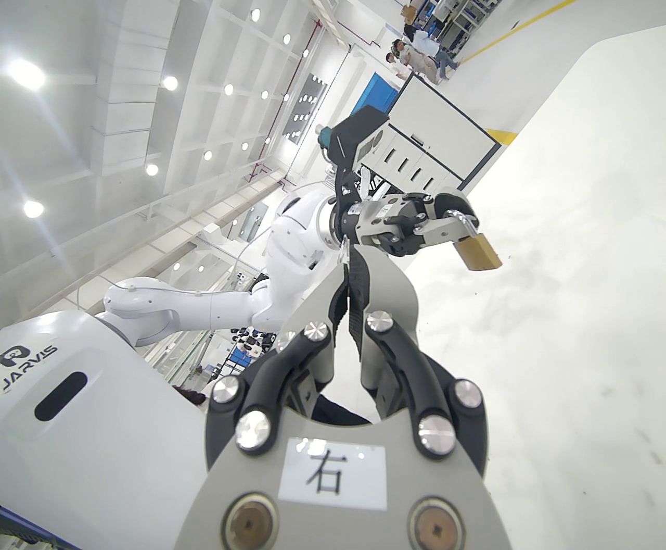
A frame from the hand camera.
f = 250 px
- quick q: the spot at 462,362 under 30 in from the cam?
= Yes.
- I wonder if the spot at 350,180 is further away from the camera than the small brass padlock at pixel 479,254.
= Yes.
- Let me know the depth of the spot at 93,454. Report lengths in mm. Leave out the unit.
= 278
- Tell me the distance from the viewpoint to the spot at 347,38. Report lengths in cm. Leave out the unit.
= 490
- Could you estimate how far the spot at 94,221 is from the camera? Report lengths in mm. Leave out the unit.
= 3101
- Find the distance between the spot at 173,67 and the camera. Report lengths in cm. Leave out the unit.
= 288
